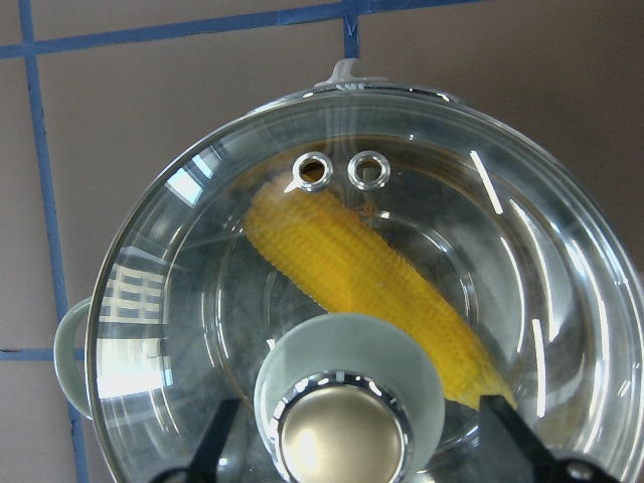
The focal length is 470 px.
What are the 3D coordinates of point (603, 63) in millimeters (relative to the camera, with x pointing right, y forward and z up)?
(179, 298, 114)

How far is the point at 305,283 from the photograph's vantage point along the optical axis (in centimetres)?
24.7

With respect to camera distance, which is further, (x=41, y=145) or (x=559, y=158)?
(x=41, y=145)

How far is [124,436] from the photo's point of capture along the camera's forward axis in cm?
22.1

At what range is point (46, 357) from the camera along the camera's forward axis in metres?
0.381

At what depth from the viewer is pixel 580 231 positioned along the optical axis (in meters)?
0.188

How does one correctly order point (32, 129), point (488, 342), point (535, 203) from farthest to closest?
1. point (32, 129)
2. point (488, 342)
3. point (535, 203)

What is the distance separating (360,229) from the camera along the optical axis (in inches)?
9.66

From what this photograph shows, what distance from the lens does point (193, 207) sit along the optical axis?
0.722 feet

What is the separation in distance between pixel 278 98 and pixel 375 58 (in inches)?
2.85

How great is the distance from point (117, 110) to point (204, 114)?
0.225 ft

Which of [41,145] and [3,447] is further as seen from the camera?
[3,447]

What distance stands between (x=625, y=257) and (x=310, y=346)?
12.6 cm

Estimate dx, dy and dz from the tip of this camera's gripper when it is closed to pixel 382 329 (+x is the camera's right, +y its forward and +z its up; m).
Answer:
(0.009, 0.004, 0.027)

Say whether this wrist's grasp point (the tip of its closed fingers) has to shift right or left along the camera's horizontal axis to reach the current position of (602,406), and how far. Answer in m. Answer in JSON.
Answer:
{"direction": "right", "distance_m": 0.106}

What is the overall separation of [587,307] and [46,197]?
0.374 meters

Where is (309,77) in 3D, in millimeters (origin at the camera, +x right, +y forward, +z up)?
(-10, 326, 114)

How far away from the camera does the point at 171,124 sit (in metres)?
0.344

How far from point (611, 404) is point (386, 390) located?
115 mm

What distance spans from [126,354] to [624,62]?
34.0 centimetres

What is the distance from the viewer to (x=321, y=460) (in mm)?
141

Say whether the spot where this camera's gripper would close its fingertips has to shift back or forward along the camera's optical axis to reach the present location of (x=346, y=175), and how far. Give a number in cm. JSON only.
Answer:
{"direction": "forward", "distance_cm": 6.8}

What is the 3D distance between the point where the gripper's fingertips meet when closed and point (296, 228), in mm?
105

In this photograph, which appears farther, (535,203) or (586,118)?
(586,118)

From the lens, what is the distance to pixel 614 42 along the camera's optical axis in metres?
0.296

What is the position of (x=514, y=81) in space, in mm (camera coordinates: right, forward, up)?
(125, 307, 105)

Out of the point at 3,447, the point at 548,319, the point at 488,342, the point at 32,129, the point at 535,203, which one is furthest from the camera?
the point at 3,447
